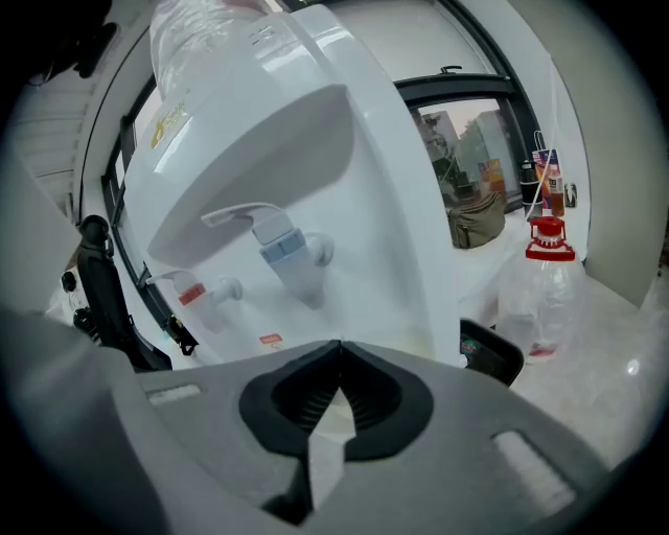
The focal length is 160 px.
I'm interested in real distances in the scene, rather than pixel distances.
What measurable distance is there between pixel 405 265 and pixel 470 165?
0.99 m

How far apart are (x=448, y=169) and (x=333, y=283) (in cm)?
95.5

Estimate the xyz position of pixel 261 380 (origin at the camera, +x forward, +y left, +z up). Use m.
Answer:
(0.050, 0.030, -0.046)

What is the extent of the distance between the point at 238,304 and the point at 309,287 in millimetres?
123

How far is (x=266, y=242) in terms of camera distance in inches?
2.95

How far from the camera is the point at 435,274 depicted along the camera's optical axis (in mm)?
94

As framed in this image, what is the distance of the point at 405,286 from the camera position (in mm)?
117

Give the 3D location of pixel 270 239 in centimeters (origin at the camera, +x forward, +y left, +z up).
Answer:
(7.5, 3.4, 1.2)

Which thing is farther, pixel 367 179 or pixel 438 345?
pixel 438 345

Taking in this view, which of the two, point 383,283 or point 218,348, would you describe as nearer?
point 383,283

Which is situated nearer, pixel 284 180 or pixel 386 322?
pixel 284 180

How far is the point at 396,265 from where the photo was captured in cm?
11.4

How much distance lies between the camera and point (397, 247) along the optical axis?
104mm

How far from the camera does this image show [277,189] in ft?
0.34

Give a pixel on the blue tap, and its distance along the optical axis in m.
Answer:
[281, 248], 0.077 m

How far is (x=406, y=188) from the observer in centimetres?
7.9

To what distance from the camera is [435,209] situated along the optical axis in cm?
8.0

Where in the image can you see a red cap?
[547,227]

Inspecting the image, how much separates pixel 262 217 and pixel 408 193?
78 millimetres
